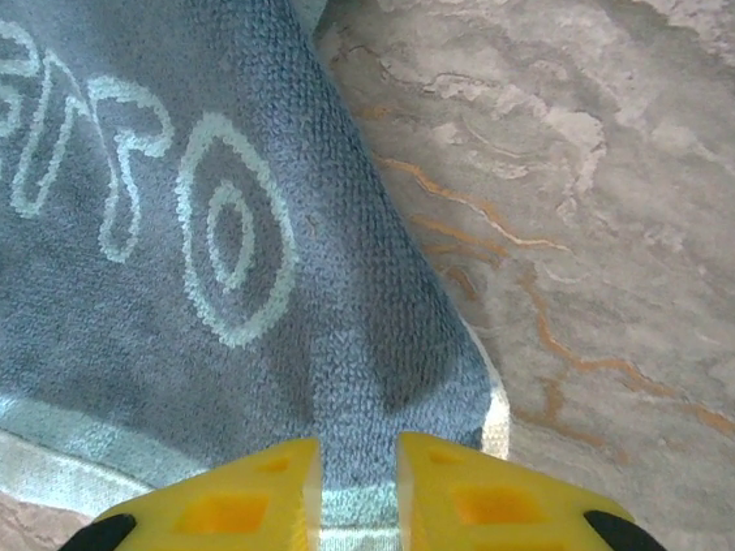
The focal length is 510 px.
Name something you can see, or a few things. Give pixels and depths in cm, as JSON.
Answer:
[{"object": "towel", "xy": [132, 215], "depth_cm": 12.6}]

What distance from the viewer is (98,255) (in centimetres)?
12.9

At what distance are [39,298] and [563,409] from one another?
0.132 m

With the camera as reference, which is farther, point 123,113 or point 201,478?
point 123,113

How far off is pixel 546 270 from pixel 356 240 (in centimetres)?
4.2

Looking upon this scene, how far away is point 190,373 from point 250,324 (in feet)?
0.068

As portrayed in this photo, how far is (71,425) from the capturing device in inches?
5.03

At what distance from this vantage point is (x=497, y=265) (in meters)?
0.112

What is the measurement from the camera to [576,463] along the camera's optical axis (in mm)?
108

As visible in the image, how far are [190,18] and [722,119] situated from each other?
0.378 ft

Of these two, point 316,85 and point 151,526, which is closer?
point 151,526

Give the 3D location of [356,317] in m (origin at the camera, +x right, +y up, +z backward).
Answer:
(-0.002, -0.009, -0.107)

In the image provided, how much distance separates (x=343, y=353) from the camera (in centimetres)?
10.9

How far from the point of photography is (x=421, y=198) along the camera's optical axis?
0.380ft

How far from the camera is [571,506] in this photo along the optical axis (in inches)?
2.60

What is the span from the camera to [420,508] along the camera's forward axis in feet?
0.223

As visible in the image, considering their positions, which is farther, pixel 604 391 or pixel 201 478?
pixel 604 391

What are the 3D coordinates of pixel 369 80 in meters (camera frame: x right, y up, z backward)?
(0.000, 0.046, -0.119)
